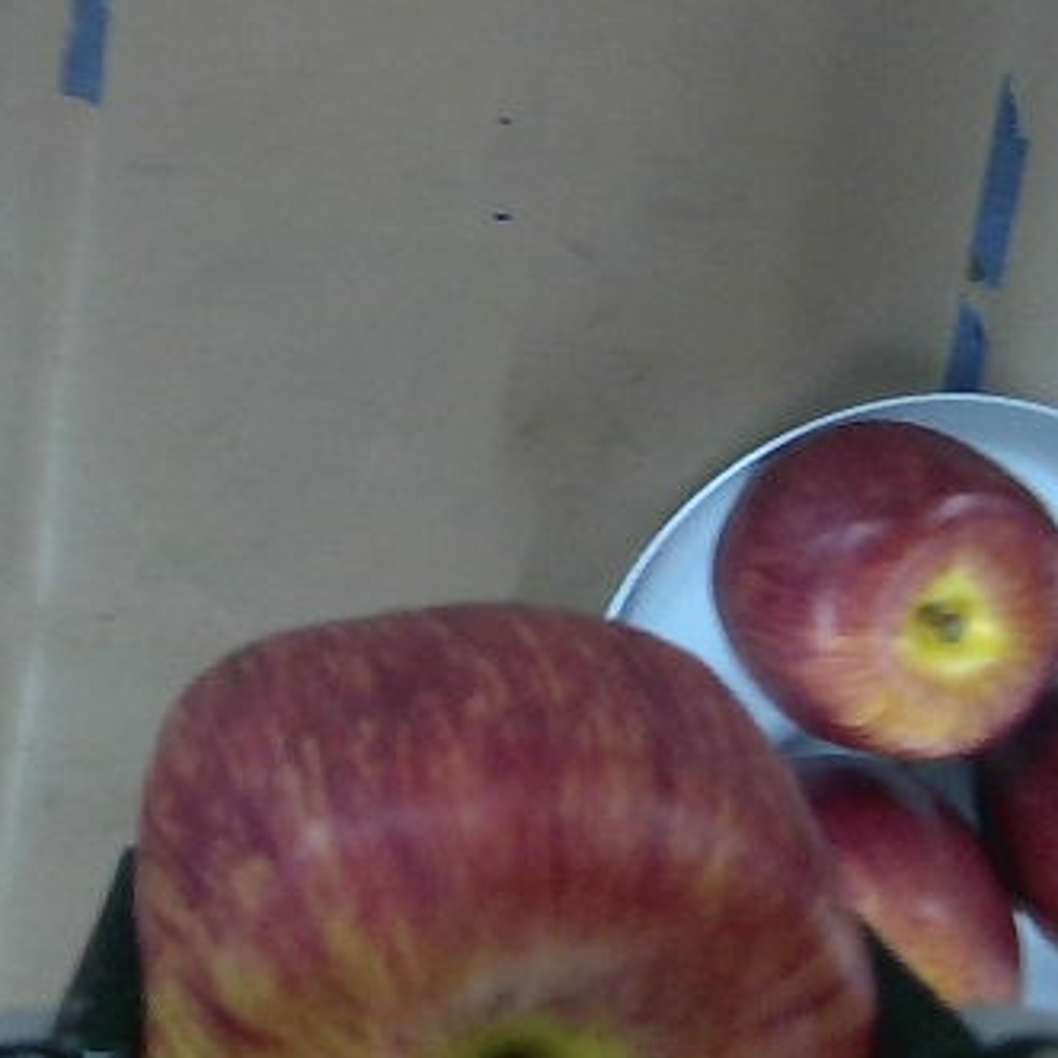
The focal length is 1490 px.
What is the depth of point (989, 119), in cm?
38.1
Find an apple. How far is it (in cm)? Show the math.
Location: (490, 877)
Opposite edges: (139, 875), (832, 875)
Apparent size = 832 - 139 = 693 px
True size ≈ 6.1 cm
Depth = focal length × true size / apparent size = 1490 × 6.1 / 693 = 13.1 cm
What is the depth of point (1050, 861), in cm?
34.4
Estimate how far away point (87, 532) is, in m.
0.382
